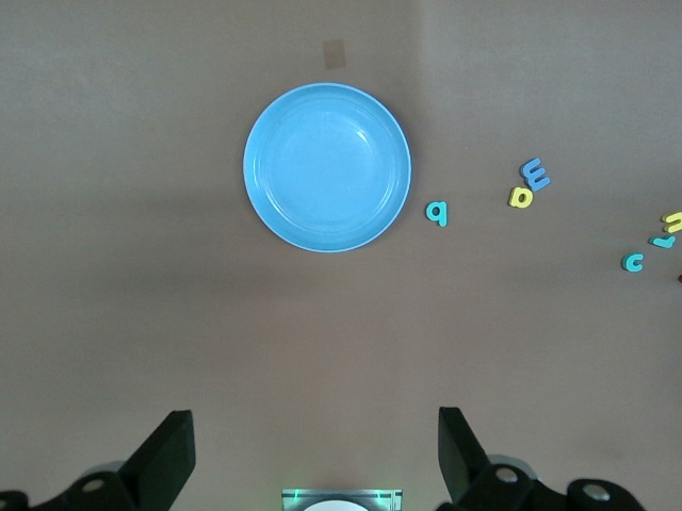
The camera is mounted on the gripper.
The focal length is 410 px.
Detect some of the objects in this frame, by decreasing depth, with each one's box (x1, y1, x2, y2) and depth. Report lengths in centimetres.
blue plastic letter: [621, 253, 644, 273], 53.7 cm
blue plastic letter: [649, 235, 677, 249], 52.8 cm
blue plastic letter: [426, 201, 448, 227], 52.4 cm
yellow plastic letter: [508, 187, 534, 209], 51.9 cm
blue plastic letter: [520, 158, 551, 192], 50.7 cm
blue plate: [244, 83, 411, 252], 50.5 cm

